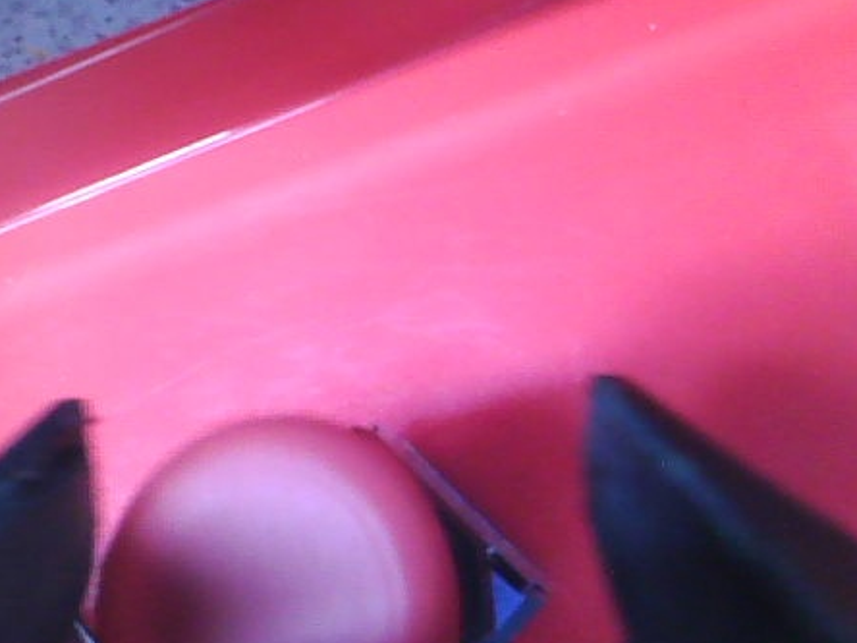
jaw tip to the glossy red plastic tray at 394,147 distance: 9cm
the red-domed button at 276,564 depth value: 9cm
